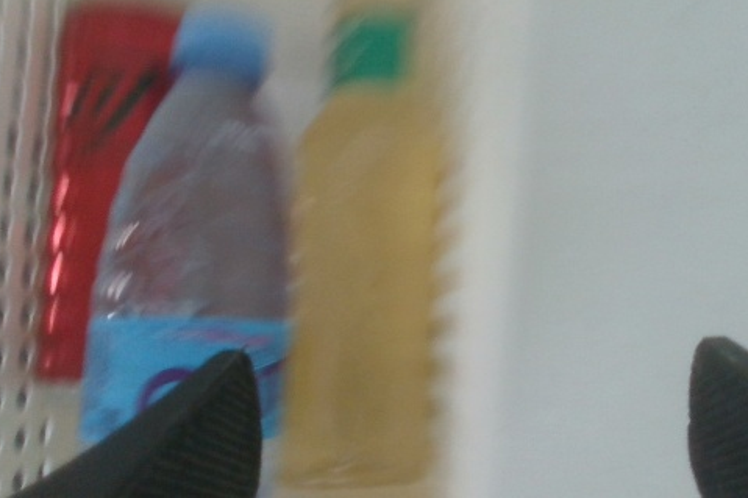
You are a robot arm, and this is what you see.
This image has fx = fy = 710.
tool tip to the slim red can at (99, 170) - 22.7 cm.
